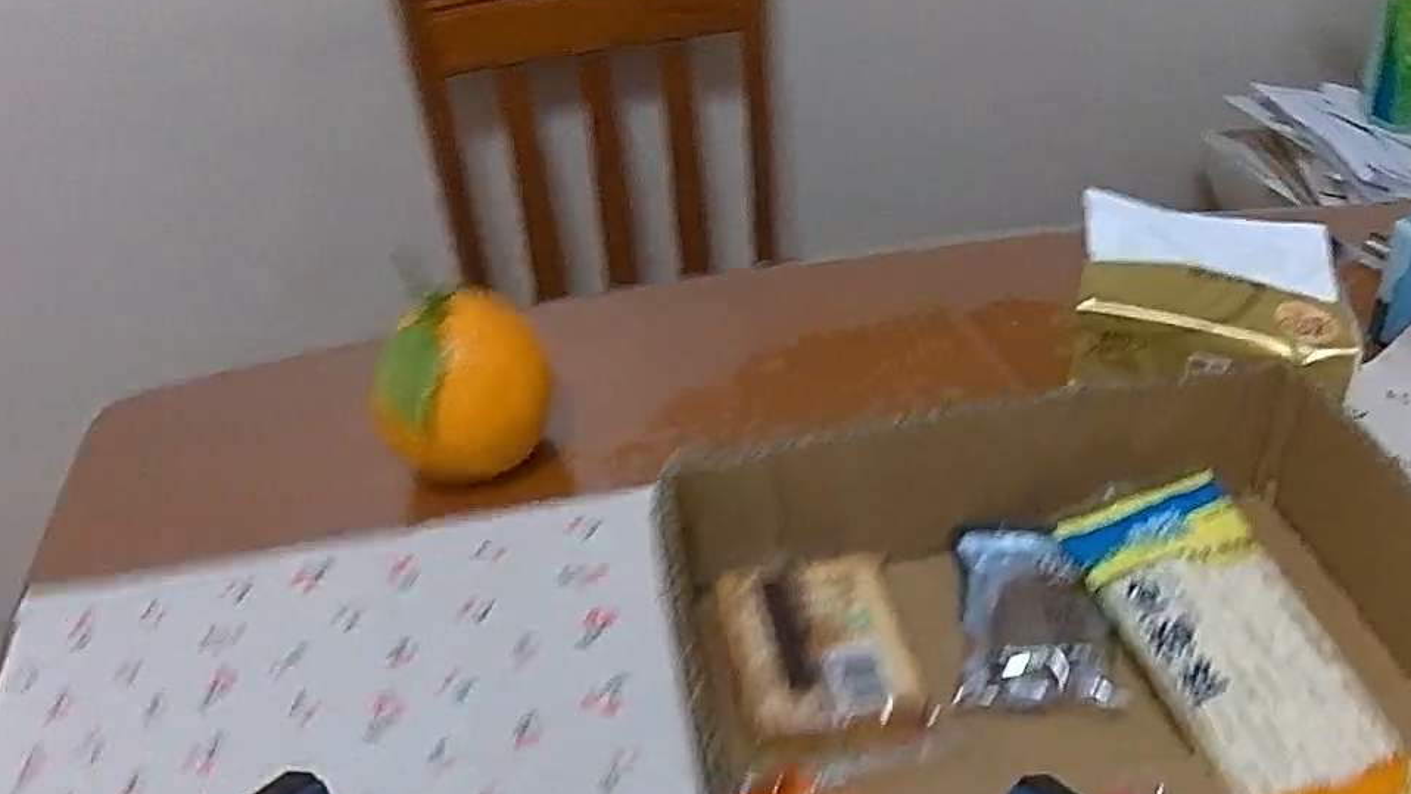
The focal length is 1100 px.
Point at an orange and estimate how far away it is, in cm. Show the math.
Location: (463, 371)
Edges: (399, 323), (529, 453)
Apparent span = √((529 - 399)² + (453 - 323)²) = 184 px
Physical span ≈ 7.8 cm
Depth = focal length · physical span / apparent span = 1100 · 7.8 / 184 = 46.6 cm
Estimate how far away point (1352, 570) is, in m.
0.345
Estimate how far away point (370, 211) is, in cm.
118.0
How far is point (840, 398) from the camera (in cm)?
50.3
